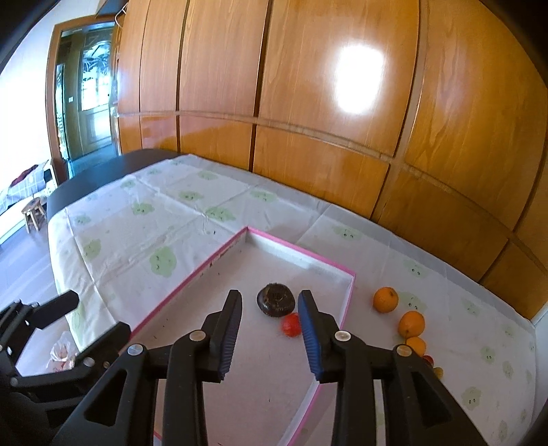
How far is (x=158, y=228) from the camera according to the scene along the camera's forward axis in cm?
36.6

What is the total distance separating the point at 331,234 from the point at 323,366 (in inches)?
14.40

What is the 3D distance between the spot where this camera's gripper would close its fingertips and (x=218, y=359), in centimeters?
6.8

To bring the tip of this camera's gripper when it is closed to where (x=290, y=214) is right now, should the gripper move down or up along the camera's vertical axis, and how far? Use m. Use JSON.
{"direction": "up", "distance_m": 0.087}

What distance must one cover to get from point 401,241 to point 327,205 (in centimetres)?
20.4

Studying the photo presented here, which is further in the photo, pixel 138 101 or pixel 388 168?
pixel 138 101

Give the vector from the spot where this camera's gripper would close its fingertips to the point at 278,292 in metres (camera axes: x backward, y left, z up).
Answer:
(-0.124, -0.009, -0.029)

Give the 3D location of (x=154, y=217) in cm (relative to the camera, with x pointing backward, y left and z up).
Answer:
(-39.1, 24.0, 4.5)

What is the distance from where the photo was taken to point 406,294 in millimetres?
310

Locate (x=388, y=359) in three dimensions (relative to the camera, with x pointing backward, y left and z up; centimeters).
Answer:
(-6.1, -4.5, -4.5)

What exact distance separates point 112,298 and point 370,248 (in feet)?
1.52

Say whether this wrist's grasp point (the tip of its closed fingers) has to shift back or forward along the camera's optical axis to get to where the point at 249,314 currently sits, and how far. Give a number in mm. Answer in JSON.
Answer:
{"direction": "forward", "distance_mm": 123}

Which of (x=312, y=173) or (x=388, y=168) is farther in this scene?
(x=312, y=173)

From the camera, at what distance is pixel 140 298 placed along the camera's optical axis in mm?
244

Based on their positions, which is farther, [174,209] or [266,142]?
[266,142]

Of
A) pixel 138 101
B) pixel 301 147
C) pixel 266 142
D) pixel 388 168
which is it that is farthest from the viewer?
pixel 138 101

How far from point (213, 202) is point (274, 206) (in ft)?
0.44

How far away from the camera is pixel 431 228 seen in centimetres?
40.3

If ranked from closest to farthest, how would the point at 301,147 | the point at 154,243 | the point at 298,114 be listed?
the point at 154,243
the point at 298,114
the point at 301,147

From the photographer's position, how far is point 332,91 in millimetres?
383

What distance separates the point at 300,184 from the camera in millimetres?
558

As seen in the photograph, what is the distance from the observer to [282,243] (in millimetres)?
328

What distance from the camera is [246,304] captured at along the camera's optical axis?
0.861 ft

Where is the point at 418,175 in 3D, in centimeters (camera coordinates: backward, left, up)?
(-37.4, -33.6, 14.3)

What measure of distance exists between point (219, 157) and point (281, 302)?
0.59 meters

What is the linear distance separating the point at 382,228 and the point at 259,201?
301 mm

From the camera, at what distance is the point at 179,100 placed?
0.63 metres
